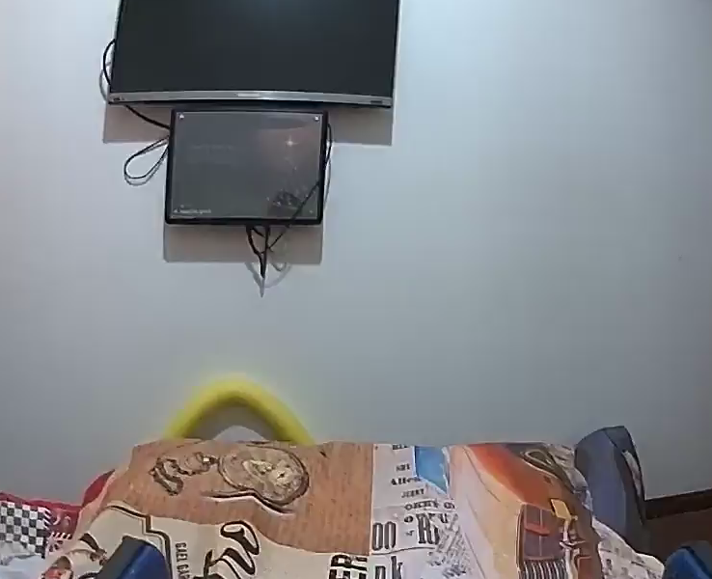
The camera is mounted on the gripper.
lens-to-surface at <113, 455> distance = 1.50 meters
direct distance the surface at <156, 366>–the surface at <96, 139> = 0.62 meters
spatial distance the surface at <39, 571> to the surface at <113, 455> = 0.81 meters
